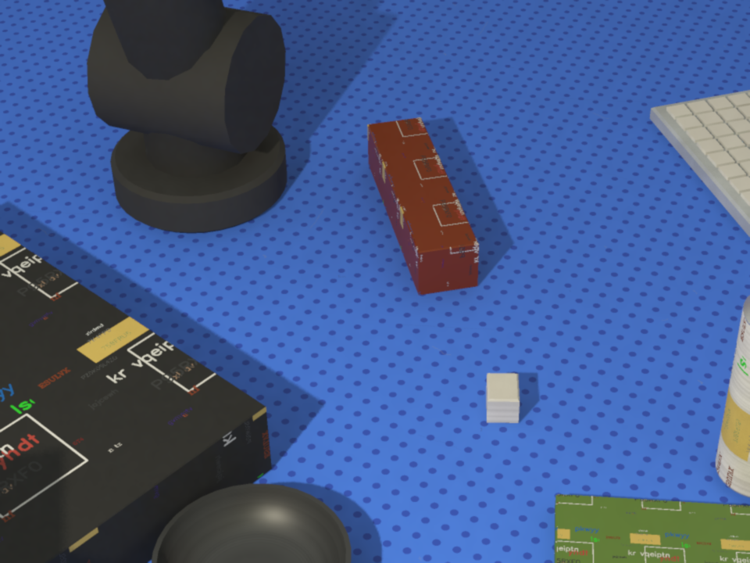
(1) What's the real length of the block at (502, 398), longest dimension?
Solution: Around 32 mm, longest side.
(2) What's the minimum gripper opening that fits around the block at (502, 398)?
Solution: About 21 mm.
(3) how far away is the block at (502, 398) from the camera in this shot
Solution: It's 925 mm away.
